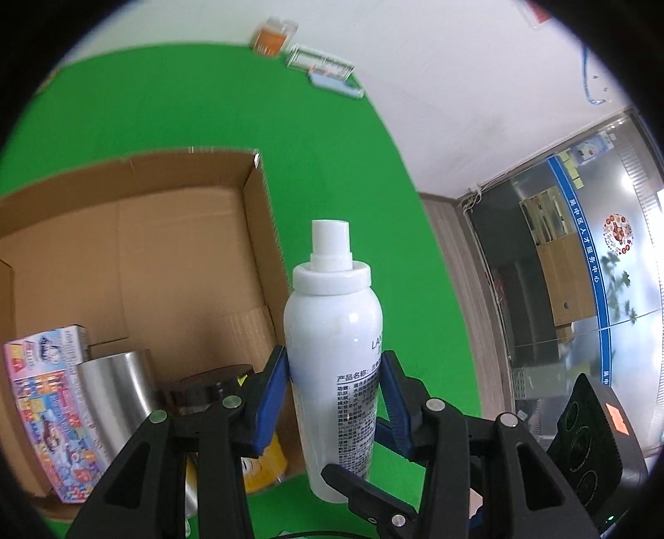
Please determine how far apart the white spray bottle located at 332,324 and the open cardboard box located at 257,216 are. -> Estimated: 21.9 cm.
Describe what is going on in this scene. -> A black gripper is around a white bottle with a white cap, over a green surface. Next to it is an open cardboard box holding a colorful package, a metallic cylinder and a container with a dark lid. A white wall and a glass partition with a blue stripe are in the background.
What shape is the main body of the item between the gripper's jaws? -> It is a cylinder that narrows at rounded shoulders near the top.
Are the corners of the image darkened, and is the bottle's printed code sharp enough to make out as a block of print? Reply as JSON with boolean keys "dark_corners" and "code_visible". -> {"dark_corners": true, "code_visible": true}
